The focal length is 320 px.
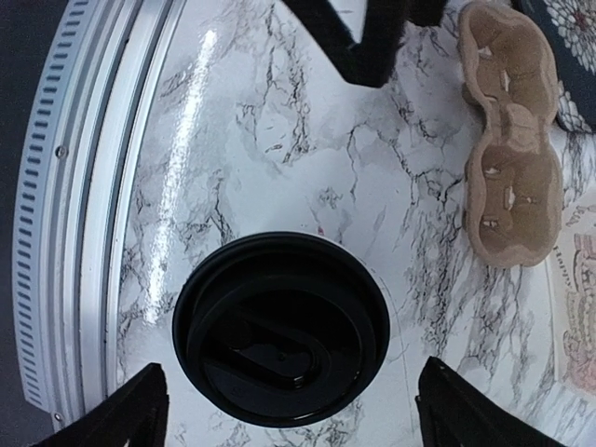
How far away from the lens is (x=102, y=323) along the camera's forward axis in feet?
0.772

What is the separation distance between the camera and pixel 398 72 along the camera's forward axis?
0.742 ft

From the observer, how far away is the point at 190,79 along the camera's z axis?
0.218 metres

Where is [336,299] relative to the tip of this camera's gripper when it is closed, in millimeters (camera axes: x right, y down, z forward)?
(14, -26, 10)

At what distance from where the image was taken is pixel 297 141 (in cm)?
22.7

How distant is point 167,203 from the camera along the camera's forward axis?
226 millimetres

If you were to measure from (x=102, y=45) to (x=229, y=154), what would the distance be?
15.3 cm

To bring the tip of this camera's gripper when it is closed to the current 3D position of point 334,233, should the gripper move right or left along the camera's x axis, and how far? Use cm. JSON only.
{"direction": "right", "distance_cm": 3.2}

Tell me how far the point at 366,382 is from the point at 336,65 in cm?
11.5

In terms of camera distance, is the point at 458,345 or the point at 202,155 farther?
the point at 458,345

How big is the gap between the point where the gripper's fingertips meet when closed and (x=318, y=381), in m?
0.021

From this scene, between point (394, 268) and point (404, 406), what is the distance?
0.141 m

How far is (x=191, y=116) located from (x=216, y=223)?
8.2 cm

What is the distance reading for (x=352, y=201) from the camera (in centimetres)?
23.3

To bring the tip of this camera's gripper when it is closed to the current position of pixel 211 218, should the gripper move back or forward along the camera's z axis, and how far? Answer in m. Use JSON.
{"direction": "forward", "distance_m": 0.135}

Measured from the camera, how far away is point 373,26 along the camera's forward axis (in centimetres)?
7.3

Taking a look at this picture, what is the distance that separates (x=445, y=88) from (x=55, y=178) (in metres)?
0.335

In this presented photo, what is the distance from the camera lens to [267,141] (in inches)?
8.89

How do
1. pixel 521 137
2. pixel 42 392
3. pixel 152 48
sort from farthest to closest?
pixel 42 392 → pixel 152 48 → pixel 521 137

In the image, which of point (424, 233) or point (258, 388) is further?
point (424, 233)

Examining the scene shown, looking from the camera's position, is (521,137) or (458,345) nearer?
(521,137)

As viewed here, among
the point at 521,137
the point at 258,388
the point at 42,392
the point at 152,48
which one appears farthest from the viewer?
the point at 42,392

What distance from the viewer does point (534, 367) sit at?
264 millimetres

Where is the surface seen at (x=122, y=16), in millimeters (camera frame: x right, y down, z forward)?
(-143, -175, 210)

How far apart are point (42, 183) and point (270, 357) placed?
249mm

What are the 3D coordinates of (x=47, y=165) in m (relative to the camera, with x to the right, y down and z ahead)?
(-0.209, -0.048, 0.218)

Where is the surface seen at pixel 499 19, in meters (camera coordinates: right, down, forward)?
(0.169, -0.164, 0.185)
